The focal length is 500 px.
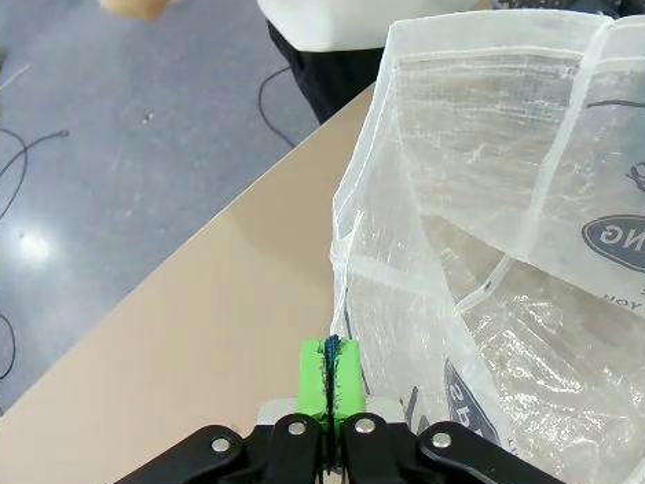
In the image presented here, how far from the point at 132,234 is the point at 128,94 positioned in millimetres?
573

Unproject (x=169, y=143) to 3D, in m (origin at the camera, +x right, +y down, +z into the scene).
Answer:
(-0.513, -0.327, 1.598)

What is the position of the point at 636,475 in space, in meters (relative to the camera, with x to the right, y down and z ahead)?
(0.265, 0.201, 0.333)

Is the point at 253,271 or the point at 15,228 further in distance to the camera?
the point at 15,228

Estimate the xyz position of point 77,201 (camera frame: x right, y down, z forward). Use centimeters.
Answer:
(-85.8, -13.7, 160.2)

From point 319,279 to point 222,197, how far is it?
1.12 m

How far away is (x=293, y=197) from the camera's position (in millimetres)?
462

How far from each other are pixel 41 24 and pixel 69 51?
1.204 feet

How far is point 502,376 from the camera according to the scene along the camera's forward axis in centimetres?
38.9

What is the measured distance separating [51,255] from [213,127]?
721 millimetres

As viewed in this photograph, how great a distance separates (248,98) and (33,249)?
936 mm

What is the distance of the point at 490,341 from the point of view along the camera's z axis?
0.40 metres

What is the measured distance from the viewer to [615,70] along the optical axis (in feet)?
0.68

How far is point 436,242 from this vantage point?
42.6 cm

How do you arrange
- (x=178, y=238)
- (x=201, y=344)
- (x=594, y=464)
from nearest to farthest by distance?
(x=594, y=464)
(x=201, y=344)
(x=178, y=238)

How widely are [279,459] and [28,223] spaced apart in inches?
73.51

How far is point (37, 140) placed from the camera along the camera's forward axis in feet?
5.70

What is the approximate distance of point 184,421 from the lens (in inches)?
16.38

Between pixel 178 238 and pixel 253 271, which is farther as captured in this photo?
pixel 178 238

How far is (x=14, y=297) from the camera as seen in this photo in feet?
5.04

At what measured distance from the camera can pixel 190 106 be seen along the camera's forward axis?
163.0cm

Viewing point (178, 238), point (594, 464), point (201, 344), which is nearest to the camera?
point (594, 464)

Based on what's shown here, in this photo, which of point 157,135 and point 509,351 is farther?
point 157,135
